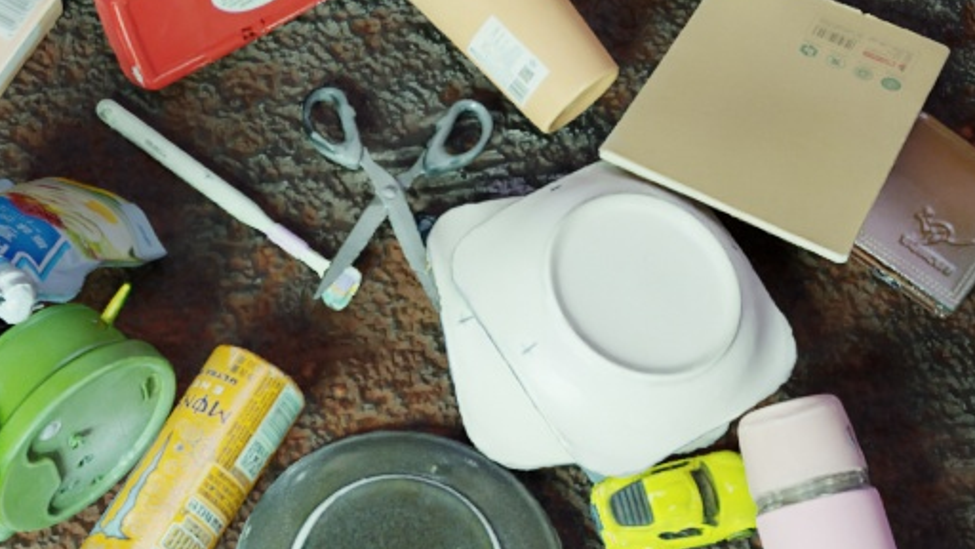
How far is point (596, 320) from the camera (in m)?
0.956
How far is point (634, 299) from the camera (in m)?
0.928
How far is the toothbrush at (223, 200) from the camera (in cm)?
100.7
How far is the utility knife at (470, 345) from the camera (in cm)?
98.0
